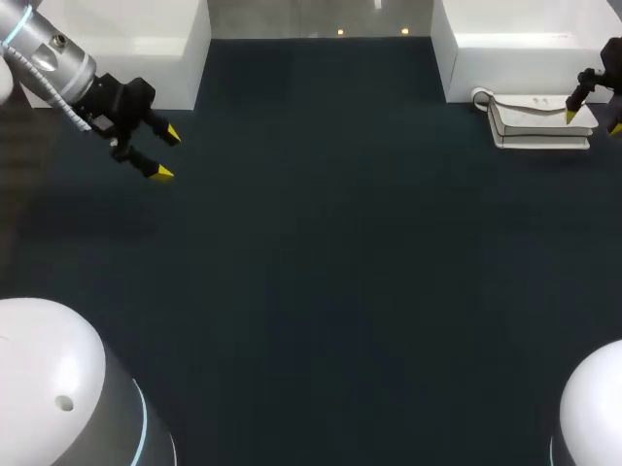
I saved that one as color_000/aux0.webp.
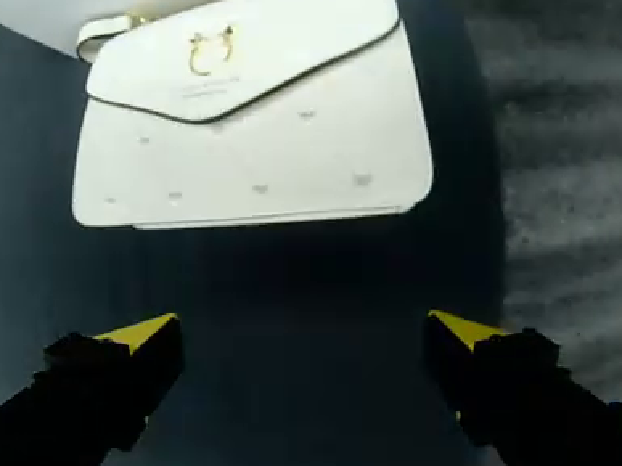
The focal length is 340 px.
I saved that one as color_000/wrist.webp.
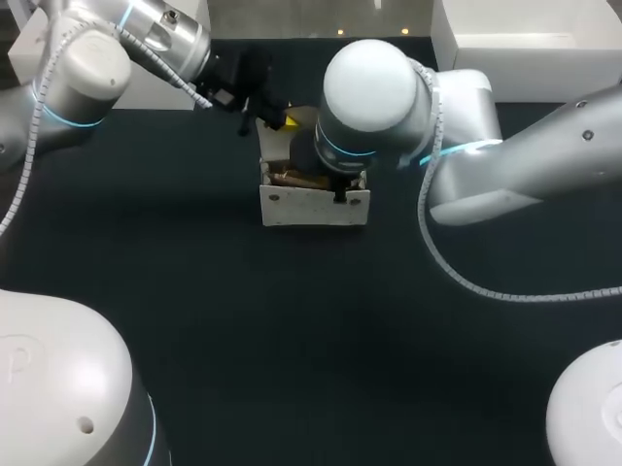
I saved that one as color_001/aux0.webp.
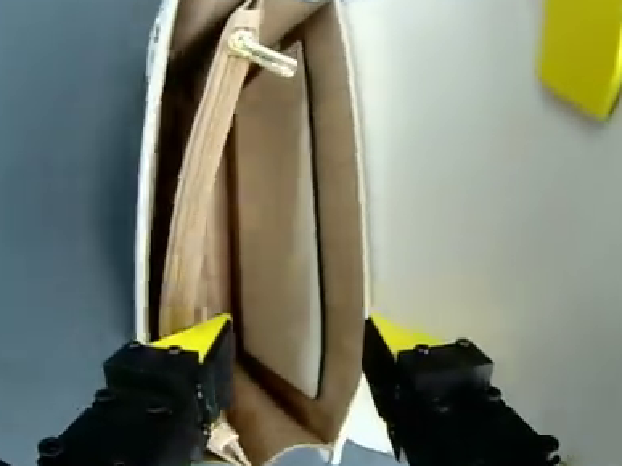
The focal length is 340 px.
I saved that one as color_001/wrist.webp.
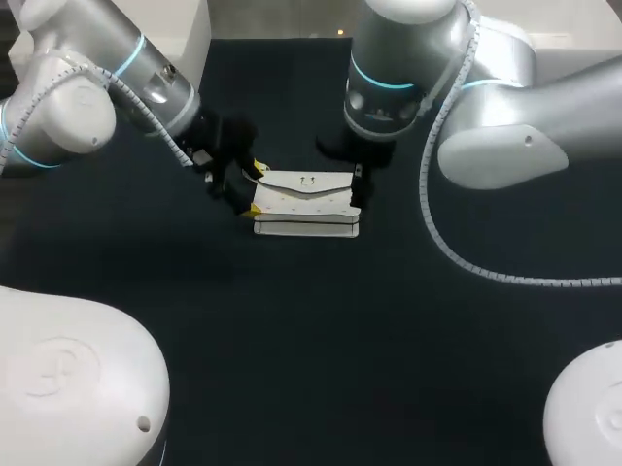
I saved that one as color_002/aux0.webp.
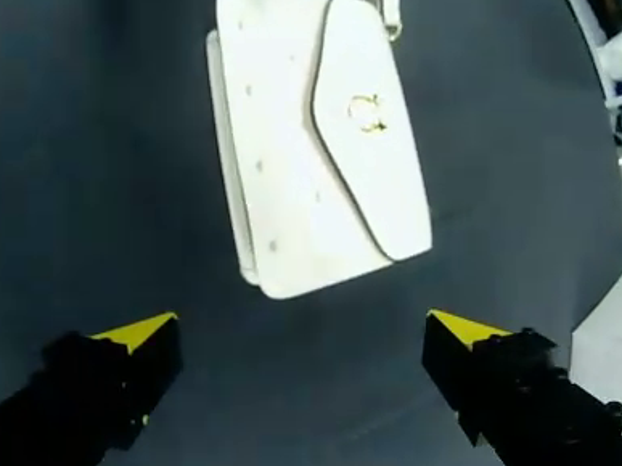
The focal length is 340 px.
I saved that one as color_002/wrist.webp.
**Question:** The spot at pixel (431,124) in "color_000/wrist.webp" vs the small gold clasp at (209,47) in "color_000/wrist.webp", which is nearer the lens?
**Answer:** The small gold clasp at (209,47) in "color_000/wrist.webp"

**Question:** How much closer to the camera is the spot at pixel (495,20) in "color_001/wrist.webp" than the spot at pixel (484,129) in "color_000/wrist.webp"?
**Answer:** 11.1 cm

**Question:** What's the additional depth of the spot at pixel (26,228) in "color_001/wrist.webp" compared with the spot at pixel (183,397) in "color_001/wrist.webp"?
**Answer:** 6.9 cm

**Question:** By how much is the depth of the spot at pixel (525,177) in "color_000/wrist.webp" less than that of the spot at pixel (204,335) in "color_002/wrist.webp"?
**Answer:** 5.0 cm

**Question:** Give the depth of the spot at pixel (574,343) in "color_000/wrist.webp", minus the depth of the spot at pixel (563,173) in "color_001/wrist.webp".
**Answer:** 11.4 cm

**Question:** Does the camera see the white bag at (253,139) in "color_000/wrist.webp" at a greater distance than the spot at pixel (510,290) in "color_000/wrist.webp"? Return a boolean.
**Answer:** False

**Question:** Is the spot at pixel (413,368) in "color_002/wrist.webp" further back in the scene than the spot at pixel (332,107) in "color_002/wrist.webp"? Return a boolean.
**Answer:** True

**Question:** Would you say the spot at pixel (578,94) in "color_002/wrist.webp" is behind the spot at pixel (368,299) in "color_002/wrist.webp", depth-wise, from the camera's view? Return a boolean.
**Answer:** True

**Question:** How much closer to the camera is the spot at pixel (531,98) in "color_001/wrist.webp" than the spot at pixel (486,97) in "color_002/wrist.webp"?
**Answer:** 25.1 cm

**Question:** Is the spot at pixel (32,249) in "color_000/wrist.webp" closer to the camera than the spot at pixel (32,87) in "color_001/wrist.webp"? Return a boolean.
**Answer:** False

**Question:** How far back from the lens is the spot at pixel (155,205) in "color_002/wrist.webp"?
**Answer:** 21.9 cm

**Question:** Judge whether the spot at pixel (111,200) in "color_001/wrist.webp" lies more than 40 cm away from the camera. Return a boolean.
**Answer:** False

